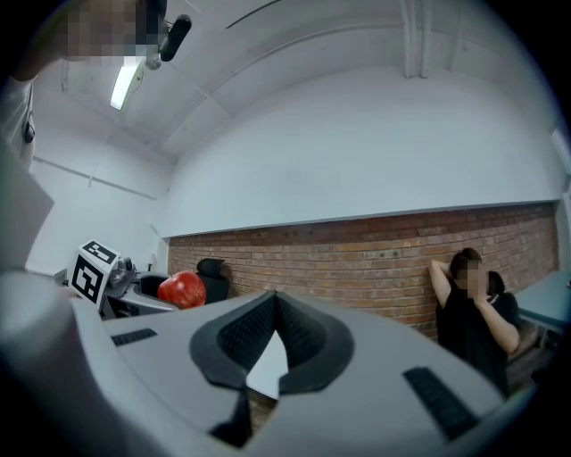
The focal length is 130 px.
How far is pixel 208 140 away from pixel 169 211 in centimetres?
128.2

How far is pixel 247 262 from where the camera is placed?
109.8 cm

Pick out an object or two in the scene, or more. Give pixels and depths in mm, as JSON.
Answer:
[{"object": "apple", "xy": [182, 288], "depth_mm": 163}]

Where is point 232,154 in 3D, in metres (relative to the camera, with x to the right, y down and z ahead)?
(-0.536, -0.745, 1.250)

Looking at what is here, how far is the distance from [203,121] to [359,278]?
8.486 ft

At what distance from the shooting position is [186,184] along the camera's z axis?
1647mm

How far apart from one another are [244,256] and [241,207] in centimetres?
41.9

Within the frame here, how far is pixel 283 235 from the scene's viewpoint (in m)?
1.004

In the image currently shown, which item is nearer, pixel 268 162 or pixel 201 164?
pixel 268 162

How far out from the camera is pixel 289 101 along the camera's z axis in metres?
1.071

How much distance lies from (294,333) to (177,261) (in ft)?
7.592

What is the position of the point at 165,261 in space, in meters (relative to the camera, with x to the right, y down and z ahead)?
(-2.022, 0.598, 1.823)

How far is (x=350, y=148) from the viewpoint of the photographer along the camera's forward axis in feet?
2.468

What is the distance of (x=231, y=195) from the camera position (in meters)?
1.129

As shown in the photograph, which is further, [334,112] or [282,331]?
[334,112]

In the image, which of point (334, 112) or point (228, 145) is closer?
point (334, 112)

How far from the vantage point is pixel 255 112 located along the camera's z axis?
1.255 metres

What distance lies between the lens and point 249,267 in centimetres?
108.2
